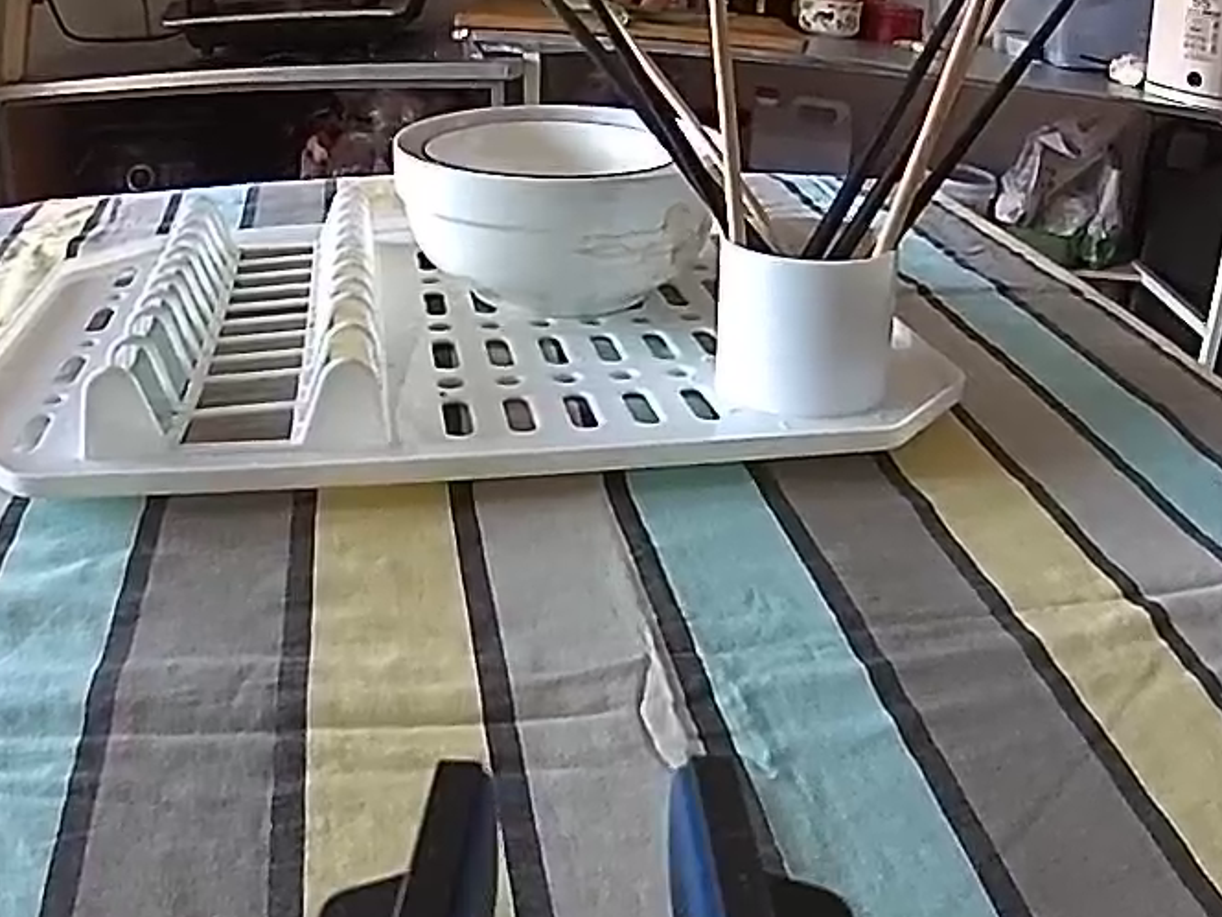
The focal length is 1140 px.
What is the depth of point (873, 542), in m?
0.360
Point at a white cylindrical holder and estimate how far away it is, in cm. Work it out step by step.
Location: (801, 326)
Edges: (716, 330), (889, 338)
Span in pixels = √((889 − 716)² + (338 − 330)²) = 173 px
Physical span ≈ 6.5 cm
Distance = focal length × physical span ÷ span in pixels = 1140 × 6.5 ÷ 173 = 42.8 cm
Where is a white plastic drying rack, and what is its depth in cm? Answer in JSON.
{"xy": [188, 359], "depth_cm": 44.3}
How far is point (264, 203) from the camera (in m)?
0.685
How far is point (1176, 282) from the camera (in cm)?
163.3
